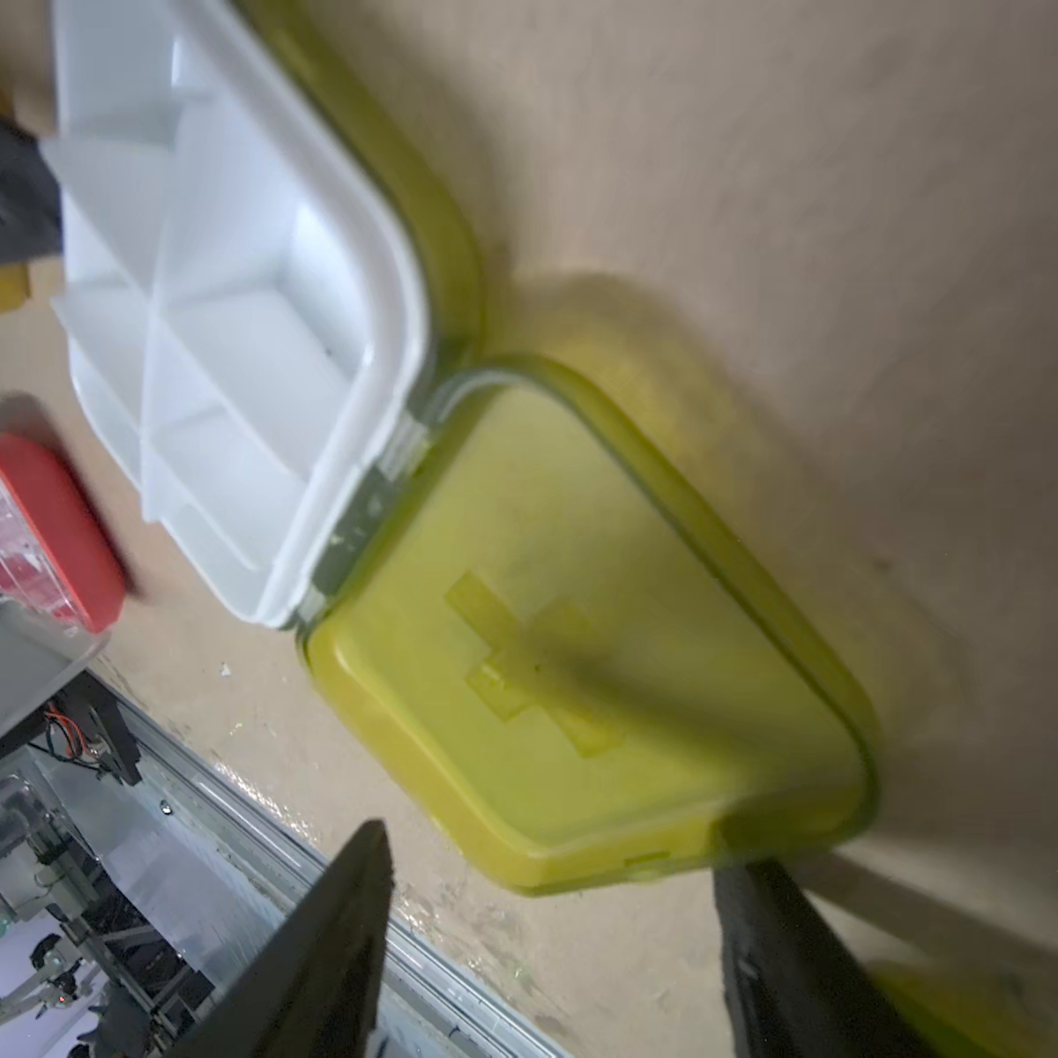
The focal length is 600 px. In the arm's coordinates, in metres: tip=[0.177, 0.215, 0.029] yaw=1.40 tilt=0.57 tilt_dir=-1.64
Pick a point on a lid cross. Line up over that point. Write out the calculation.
Lid cross: pixel (533, 674)
Going straight down, the gripper lands at: (613, 771)
Gap right in the image ≈ -0.012 m
Gap up in the image ≈ 0.022 m
Image right, in the arm's axes = (cos(yaw), sin(yaw)) = (cos(1.40), sin(1.40)) = (0.170, 0.985)
Image up, in the arm's axes = (-sin(yaw), cos(yaw)) = (-0.985, 0.170)
Move = gap right × image right + gap up × image up = -0.012 × (0.170, 0.985) + 0.022 × (-0.985, 0.170) = (-0.024, -0.008) m
Target = tip + move = (0.177, 0.215) + (-0.024, -0.008) = (0.153, 0.207) m
Distance to move = √((-0.024)² + (-0.008)²) = 0.025 m
Lined up before moving (within 0.02 m)? 0.025 ≥ 0.02, so no
